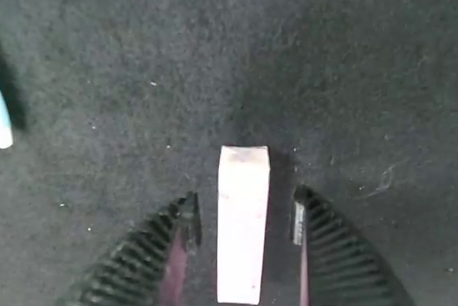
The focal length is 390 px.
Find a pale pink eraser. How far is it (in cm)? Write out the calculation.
Location: (245, 168)
Opposite edges: (218, 223), (265, 226)
Span in pixels = sqrt((265 - 218)^2 + (226 - 223)^2) = 47 px
Actual span ≈ 1.5 cm
Distance = focal length * actual span / span in pixels = 390 * 1.5 / 47 = 12.4 cm
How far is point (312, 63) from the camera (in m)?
0.119
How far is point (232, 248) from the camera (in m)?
0.131
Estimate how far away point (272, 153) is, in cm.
13.6
